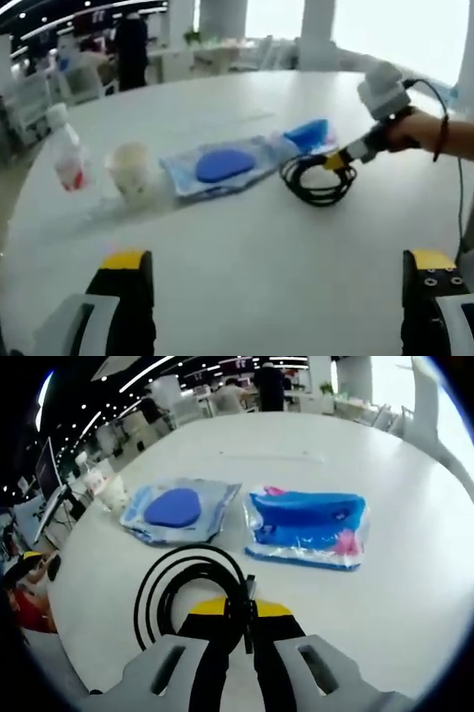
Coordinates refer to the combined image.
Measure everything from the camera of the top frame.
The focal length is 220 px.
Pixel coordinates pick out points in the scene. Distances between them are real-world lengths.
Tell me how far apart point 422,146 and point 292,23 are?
3600 mm

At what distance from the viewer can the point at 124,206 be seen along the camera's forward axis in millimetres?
311

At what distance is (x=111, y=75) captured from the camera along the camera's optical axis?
2019 mm

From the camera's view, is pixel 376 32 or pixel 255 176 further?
pixel 376 32

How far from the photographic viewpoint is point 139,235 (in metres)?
0.27

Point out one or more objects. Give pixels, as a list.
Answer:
- cable (314,180)

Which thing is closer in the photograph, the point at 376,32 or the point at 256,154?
the point at 256,154

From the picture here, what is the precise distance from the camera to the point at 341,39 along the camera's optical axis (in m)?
2.11

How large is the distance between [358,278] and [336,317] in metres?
0.06

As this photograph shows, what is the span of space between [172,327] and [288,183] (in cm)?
26.1

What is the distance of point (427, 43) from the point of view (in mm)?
1180

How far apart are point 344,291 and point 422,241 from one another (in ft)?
0.53

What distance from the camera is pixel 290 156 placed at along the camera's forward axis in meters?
0.39

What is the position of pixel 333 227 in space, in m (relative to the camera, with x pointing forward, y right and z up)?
(0.272, 0.130, -0.070)

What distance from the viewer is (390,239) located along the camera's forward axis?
0.789 ft

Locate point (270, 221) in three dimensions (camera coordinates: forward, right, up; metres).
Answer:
(0.289, 0.044, -0.059)

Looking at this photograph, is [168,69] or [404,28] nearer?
[404,28]

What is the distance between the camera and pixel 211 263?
0.783 ft
